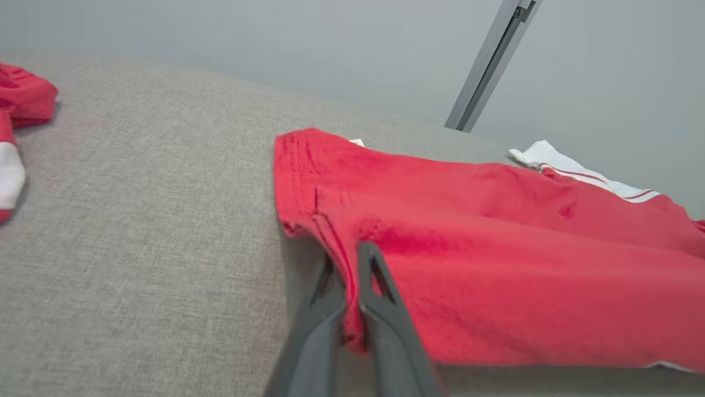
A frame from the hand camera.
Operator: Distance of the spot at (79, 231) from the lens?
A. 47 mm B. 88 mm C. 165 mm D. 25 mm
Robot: C
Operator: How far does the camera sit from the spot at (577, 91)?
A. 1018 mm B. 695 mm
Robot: B
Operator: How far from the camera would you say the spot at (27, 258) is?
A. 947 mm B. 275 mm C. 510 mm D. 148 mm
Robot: D
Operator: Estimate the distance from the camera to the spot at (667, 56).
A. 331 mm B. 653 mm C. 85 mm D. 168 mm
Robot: B
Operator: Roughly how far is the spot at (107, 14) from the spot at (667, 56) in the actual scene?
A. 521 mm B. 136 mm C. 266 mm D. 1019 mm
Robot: D
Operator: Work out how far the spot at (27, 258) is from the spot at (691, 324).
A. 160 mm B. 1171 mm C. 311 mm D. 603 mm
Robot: C
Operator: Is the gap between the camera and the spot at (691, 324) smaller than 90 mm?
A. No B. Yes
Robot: A
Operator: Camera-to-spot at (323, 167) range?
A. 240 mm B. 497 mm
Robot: A
